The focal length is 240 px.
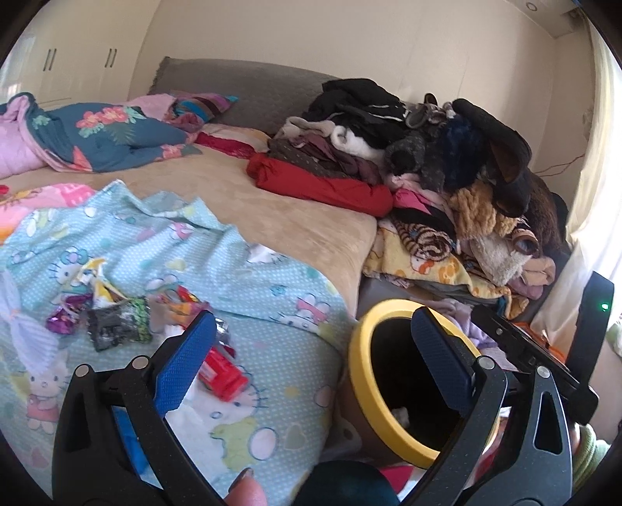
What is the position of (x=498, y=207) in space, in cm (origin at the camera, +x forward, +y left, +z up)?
(63.8, -65.5, 14.1)

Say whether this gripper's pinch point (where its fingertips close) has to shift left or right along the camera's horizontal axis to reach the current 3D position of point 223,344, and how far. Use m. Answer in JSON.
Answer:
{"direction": "left", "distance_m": 0.088}

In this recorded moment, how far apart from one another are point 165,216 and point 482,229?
2.999ft

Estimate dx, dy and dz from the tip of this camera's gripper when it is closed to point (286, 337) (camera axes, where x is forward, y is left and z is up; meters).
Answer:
(0.148, 0.030, -0.075)

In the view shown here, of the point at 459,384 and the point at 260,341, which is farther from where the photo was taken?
the point at 260,341

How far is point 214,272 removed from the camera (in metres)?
0.33

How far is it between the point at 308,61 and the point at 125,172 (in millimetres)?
1448

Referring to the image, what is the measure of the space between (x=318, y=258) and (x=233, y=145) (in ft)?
3.07

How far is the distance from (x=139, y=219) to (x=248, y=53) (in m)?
1.81

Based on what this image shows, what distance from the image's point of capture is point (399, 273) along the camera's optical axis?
0.82 metres

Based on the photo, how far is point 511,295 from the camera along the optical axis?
73.0cm

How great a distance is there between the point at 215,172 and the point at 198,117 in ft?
1.80

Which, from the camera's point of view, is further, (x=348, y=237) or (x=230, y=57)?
(x=230, y=57)

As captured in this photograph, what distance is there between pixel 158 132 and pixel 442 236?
1146 mm

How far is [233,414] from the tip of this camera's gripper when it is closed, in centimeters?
14.4

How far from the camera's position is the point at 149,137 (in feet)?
2.22

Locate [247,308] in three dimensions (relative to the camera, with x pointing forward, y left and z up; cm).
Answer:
(28.8, 8.0, -7.6)

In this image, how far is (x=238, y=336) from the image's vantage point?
246 millimetres

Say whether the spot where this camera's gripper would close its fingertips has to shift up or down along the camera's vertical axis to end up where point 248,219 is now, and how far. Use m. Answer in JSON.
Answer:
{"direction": "up", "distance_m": 0.100}

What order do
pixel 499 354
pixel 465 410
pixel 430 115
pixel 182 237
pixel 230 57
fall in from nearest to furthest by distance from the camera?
pixel 465 410
pixel 182 237
pixel 499 354
pixel 430 115
pixel 230 57

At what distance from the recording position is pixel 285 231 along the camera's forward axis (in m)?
0.55

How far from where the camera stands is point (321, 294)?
0.36 m

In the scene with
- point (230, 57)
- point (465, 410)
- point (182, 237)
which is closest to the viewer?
point (465, 410)

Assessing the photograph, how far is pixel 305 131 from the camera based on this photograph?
0.87 m

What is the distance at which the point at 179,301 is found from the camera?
0.24 metres

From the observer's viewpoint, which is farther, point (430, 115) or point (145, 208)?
point (430, 115)

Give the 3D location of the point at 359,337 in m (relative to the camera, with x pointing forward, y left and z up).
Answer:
(0.251, -0.054, -0.100)
